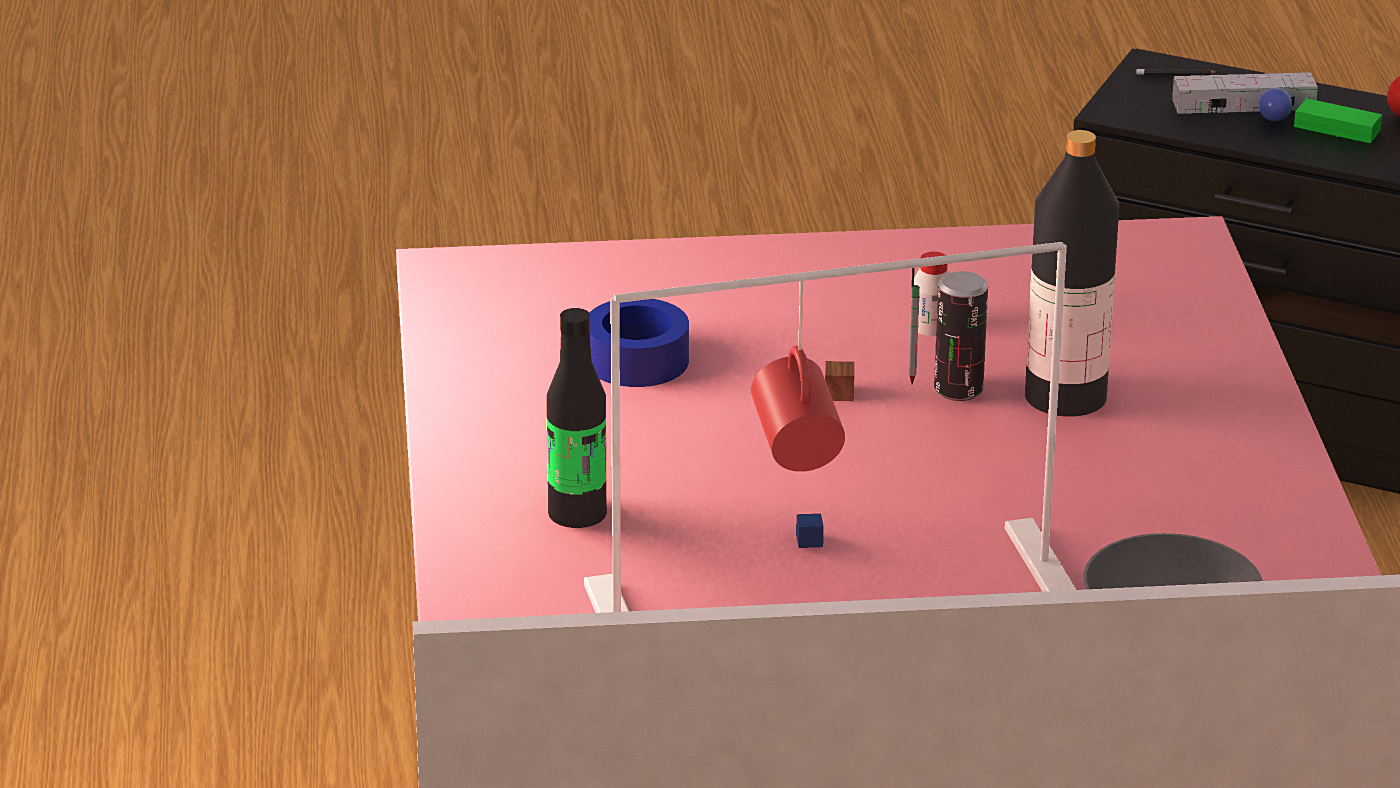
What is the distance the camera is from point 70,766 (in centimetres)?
507.1

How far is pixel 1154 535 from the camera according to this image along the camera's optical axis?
3926 mm

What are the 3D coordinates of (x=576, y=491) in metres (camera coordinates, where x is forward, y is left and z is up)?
(4.027, 0.125, -0.099)

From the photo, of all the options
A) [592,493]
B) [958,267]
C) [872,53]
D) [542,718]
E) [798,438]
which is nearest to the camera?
[542,718]

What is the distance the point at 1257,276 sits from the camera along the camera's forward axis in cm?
557.3

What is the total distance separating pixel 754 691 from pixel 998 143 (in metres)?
3.188

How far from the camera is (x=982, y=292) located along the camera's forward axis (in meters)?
4.211

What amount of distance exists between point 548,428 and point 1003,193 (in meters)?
2.545

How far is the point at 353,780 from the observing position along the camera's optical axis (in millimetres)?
5048

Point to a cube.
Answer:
(809, 530)

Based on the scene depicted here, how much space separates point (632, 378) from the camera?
4.290 metres

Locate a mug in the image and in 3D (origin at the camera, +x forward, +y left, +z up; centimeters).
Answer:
(797,413), at (377.2, -9.2, -1.8)

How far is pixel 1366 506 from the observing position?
18.460ft

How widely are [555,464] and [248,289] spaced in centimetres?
221.9

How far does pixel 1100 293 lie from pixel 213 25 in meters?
3.125

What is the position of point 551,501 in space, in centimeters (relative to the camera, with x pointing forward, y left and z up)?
(405.0, 15.1, -10.9)

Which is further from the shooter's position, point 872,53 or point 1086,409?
point 872,53

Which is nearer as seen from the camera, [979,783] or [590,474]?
[979,783]

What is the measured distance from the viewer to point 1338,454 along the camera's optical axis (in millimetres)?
5653
